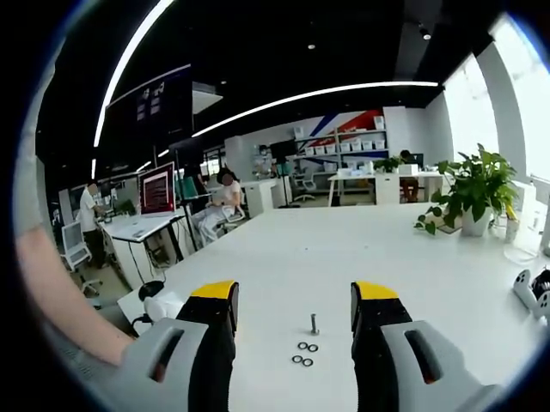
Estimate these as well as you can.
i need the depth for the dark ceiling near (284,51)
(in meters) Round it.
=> 2.23 m from the camera.
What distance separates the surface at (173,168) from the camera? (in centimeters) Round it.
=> Roughly 73 cm.
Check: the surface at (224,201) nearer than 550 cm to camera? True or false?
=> true
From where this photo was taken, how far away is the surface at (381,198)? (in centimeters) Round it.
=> Depth: 297 cm.
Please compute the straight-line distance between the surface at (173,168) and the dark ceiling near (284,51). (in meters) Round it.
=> The distance is about 2.82 m.
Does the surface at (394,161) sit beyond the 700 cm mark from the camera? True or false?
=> false
